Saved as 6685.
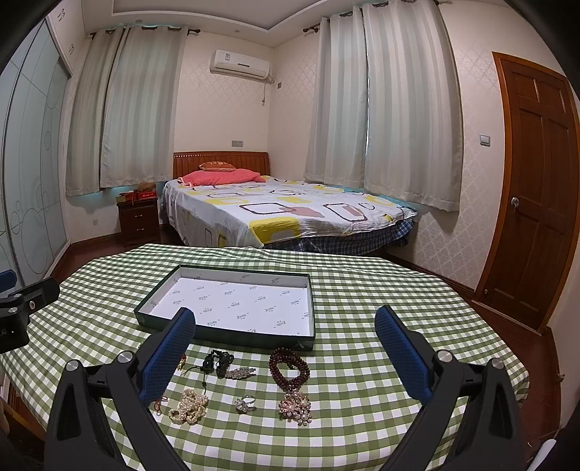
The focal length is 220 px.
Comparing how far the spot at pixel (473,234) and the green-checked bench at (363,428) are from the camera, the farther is the spot at pixel (473,234).
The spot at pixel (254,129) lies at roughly 280 centimetres from the camera.
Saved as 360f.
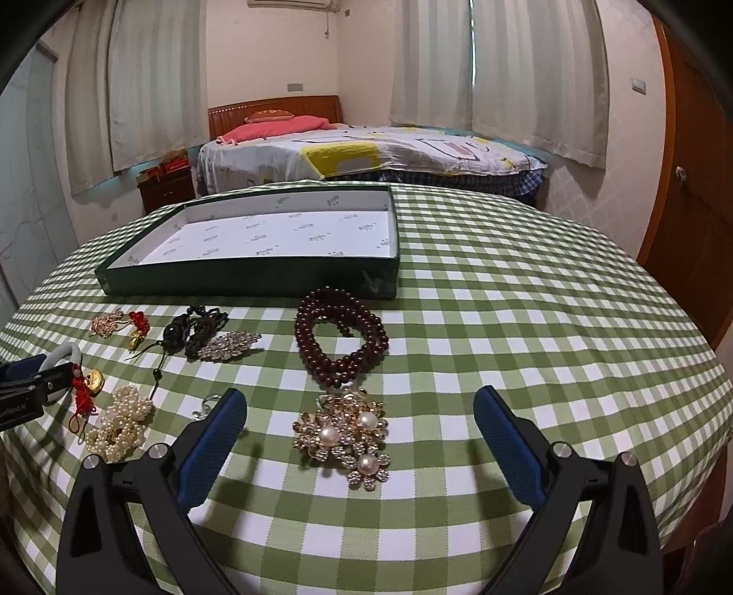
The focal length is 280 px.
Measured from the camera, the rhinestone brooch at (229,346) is 16 centimetres away.
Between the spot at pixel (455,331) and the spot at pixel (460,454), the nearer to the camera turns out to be the spot at pixel (460,454).
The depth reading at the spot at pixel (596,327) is 17 centimetres.
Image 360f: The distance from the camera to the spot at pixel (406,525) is 9 centimetres.
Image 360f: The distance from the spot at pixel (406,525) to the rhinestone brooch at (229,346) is 14 centimetres.
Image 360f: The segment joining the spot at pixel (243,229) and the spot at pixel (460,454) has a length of 34 centimetres.
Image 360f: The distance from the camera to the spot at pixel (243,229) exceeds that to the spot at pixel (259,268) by 14 centimetres.
